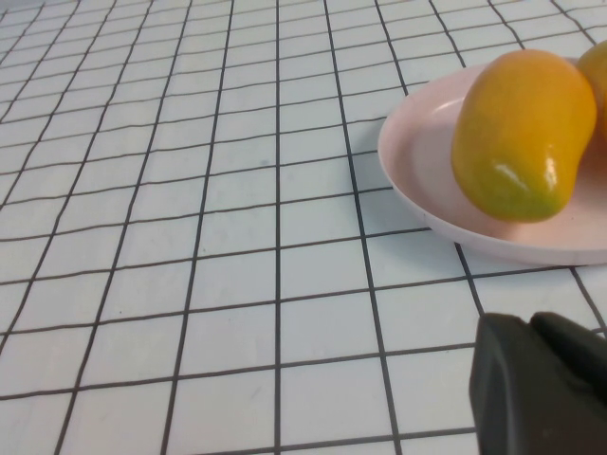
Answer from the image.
- At what distance from the camera does pixel (241, 334) appear? (in cm) Round it. Answer in a sentence.
- The camera is separated from pixel (241, 334) by 28 cm.
- From the camera, how far is pixel (364, 317)? (in cm) Round it. Answer in a sentence.
- Pixel (364, 317) lies at roughly 27 cm from the camera.
- Pixel (129, 213) vs pixel (144, 113), which is nearer the lens? Answer in a sentence.
- Looking at pixel (129, 213) and pixel (144, 113), the camera sits closer to pixel (129, 213).
